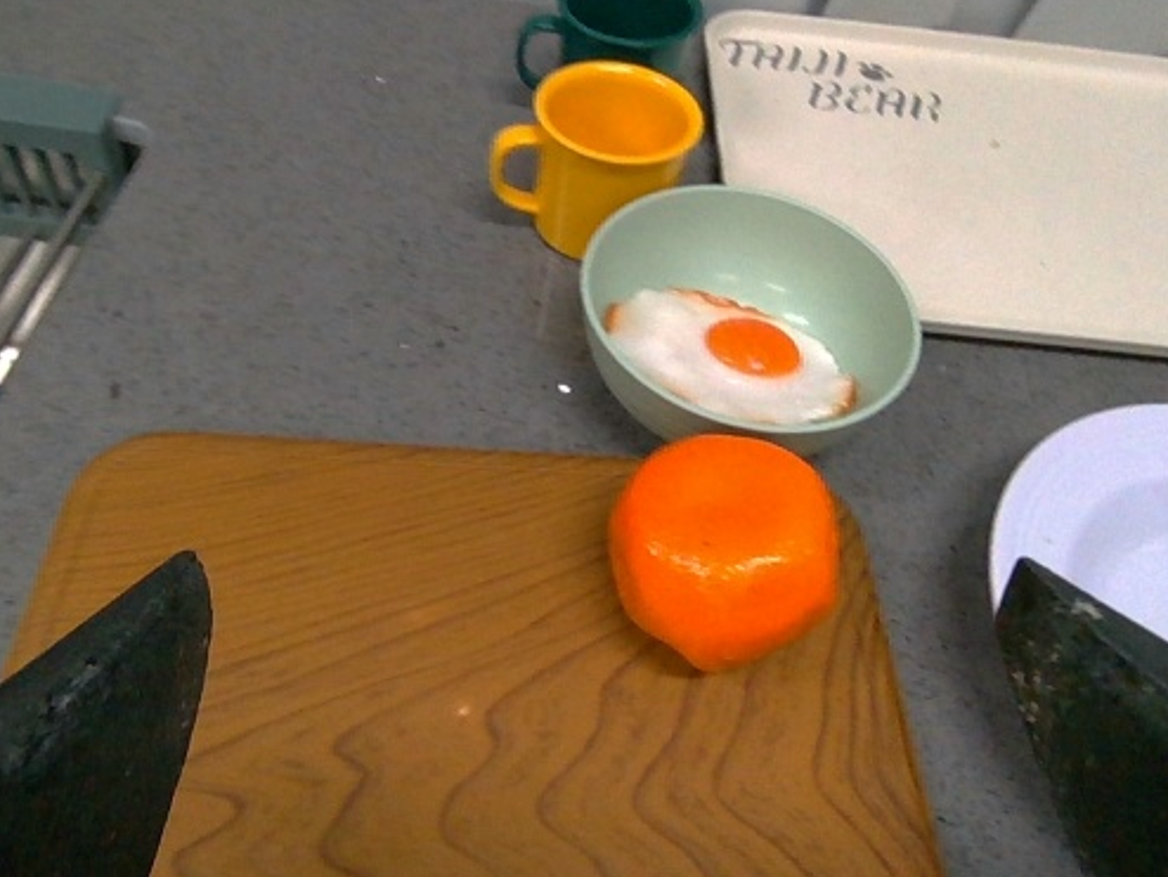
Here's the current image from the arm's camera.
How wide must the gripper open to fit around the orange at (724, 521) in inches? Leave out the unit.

2.8

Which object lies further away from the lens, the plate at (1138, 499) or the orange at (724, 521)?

plate

